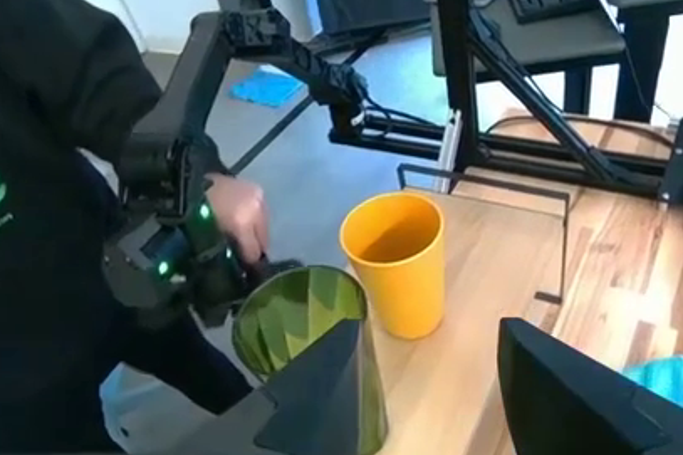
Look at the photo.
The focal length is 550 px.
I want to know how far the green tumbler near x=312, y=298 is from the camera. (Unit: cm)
Approximately 38.4 cm.
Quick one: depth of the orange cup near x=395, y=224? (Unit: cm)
Estimated at 48.5 cm.
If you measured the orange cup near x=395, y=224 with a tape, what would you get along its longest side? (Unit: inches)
close to 5.0 in
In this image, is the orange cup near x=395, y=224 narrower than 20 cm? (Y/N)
Y
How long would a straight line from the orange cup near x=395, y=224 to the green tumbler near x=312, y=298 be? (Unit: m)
I'd say 0.130 m.
